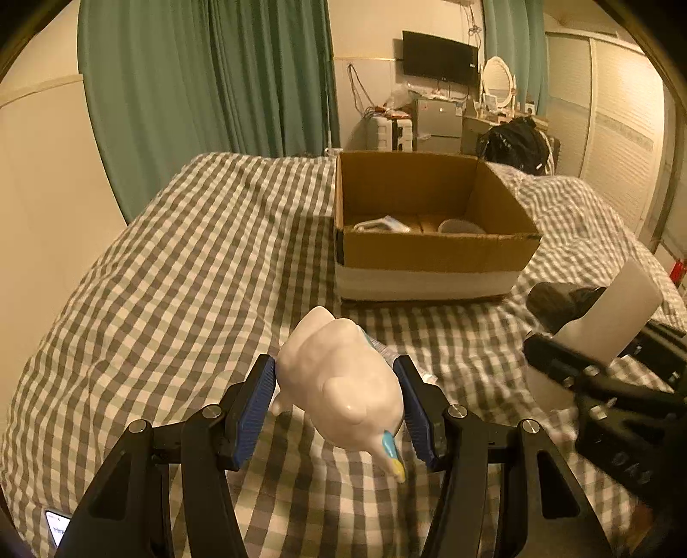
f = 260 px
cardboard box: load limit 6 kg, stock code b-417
Prompt: Estimate the distance between the camera and the spot at 421,453.
Response: Looks like 0.070 m.

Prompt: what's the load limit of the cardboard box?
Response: the cardboard box has a load limit of 6 kg.

Prompt: Is the spot at 338,466 out past 0.3 m from the camera?
Response: No

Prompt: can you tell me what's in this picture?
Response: a robot gripper is holding a shiny white object with a blue and yellow tip over a checked cloth, with an open cardboard box, another gripper arm and a room with green curtains beyond.

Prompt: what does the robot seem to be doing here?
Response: it looks like it's picking up items and putting them in the open cardboard box.

